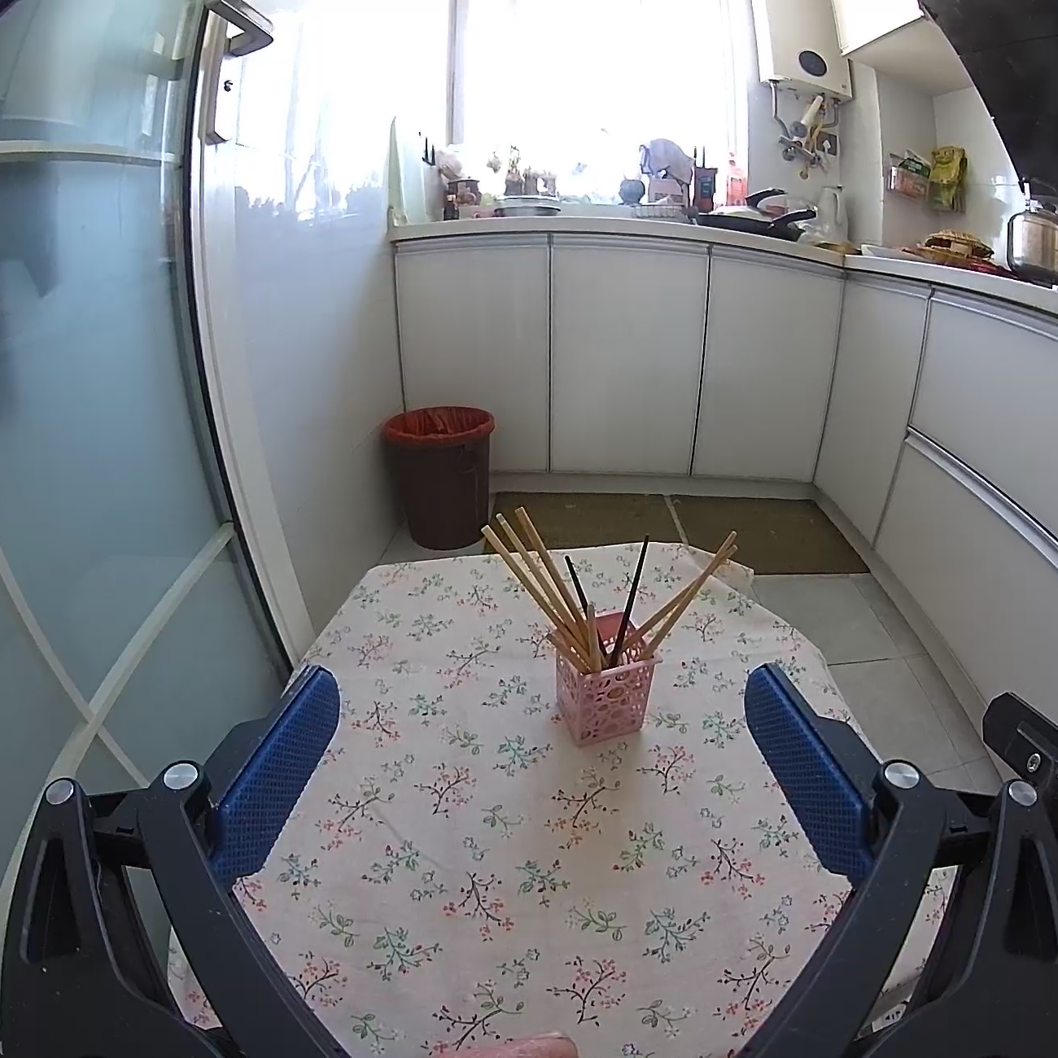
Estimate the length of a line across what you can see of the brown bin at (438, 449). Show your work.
Actual size ≈ 23.3 cm
Opposite edges: (392, 478), (488, 478)
Size in pixels = 488 − 392 = 96 px
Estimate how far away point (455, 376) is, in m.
1.275
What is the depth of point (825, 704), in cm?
46.7
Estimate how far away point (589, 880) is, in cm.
32.5
